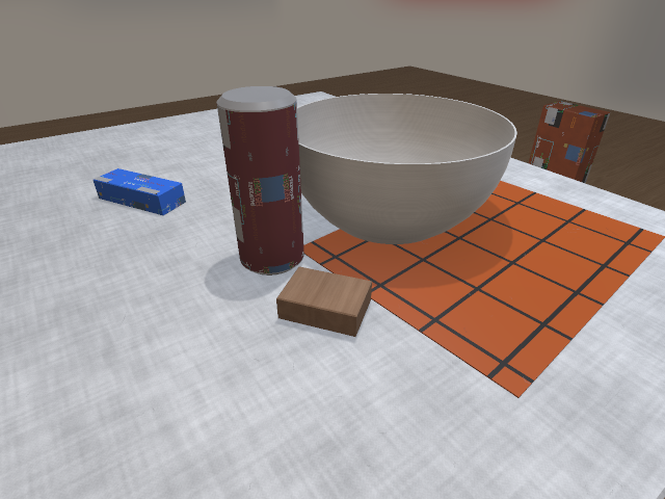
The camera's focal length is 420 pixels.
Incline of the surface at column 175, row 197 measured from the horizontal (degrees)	90
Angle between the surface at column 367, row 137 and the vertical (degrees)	21
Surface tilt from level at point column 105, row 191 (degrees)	90
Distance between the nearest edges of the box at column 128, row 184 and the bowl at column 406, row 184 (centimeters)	12.2
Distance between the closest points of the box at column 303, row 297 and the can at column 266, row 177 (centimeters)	1.6
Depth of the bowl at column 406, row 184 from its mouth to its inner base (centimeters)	9.0
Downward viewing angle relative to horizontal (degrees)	33
